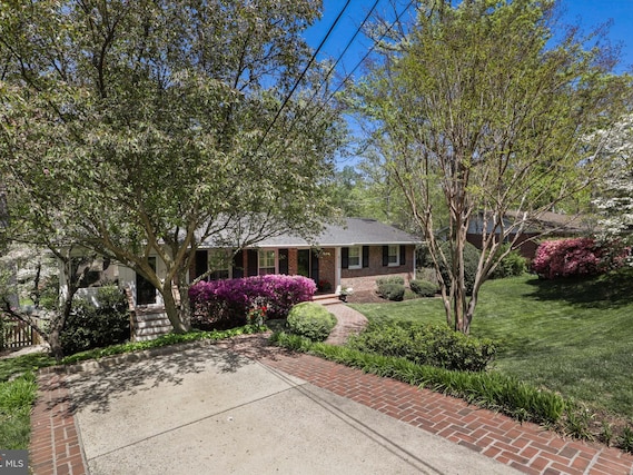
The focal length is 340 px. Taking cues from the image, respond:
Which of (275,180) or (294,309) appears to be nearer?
(275,180)

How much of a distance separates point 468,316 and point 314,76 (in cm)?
636

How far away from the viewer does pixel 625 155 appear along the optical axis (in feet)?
23.5

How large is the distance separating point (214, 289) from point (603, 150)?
1091 centimetres

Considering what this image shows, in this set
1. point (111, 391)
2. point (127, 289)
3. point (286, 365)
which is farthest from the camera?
point (127, 289)

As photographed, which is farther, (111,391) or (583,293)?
(583,293)

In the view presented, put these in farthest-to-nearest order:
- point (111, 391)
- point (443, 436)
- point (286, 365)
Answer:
point (286, 365), point (111, 391), point (443, 436)

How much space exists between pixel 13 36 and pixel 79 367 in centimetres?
615

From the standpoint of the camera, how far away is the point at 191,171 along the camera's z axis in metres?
6.15

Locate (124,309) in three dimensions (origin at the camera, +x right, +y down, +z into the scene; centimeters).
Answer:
(-630, 236, 1107)

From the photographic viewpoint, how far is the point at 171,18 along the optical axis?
6.49 m

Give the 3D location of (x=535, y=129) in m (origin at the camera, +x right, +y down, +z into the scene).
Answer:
(4.20, -2.07, 6.74)

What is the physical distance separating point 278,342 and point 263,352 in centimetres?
64

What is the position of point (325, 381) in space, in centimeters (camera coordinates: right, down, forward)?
(15, 255, 613)

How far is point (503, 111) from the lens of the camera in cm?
665

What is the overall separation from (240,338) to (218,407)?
4.37 meters

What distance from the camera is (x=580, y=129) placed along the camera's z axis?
6.65 metres

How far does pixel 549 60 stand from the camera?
259 inches

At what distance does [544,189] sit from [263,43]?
250 inches

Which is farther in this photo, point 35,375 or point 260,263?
point 260,263

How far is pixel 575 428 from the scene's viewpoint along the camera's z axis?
4.05 m

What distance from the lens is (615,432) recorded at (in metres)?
4.00

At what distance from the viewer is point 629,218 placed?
1057 cm
